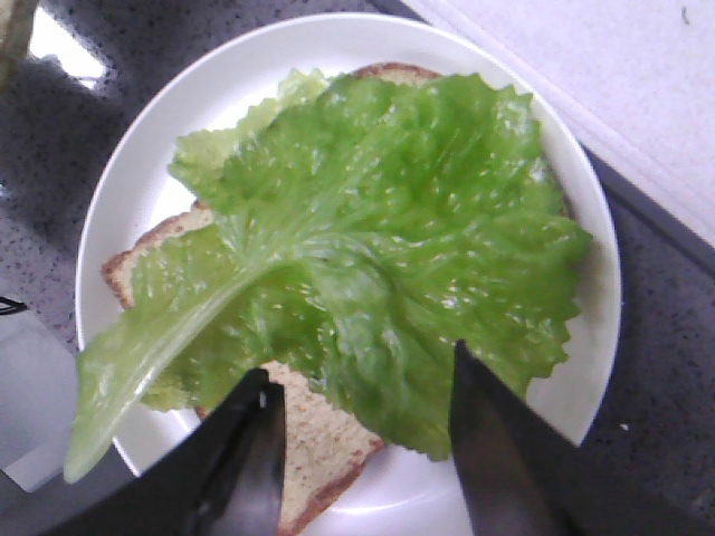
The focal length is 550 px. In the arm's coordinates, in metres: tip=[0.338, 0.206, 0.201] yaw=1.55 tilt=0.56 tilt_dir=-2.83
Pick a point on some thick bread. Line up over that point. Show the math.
Thick bread: at (329, 449)
Going straight down, the gripper lands at: (389, 394)
Offset right in the image ≈ -0.026 m
Offset up in the image ≈ -0.020 m
Image right, in the arm's axes = (cos(yaw), sin(yaw)) = (cos(1.55), sin(1.55)) = (0.021, 1.000)
Image up, in the arm's axes = (-sin(yaw), cos(yaw)) = (-1.000, 0.021)
Move = offset right × image right + offset up × image up = -0.026 × (0.021, 1.000) + (-0.020) × (-1.000, 0.021) = (0.019, -0.026) m
Goal = tip + move = (0.338, 0.206) + (0.019, -0.026) = (0.357, 0.180) m
Length of the move = √(0.019² + (-0.026)²) = 0.032 m
Lined up before the move (within 0.02 m)? 0.032 ≥ 0.02, so no
